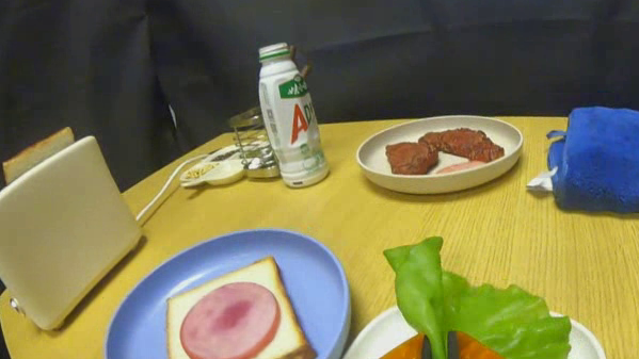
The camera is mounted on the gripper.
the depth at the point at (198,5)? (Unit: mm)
Maybe 883 mm.
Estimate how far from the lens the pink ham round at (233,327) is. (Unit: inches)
Maybe 8.3 in.
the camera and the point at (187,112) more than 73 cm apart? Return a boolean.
True
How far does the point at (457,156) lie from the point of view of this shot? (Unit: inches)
Its depth is about 16.4 in.
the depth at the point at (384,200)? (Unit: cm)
The point at (384,200) sits about 37.6 cm away.
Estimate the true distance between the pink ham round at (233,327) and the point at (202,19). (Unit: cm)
Looks like 98.8 cm.
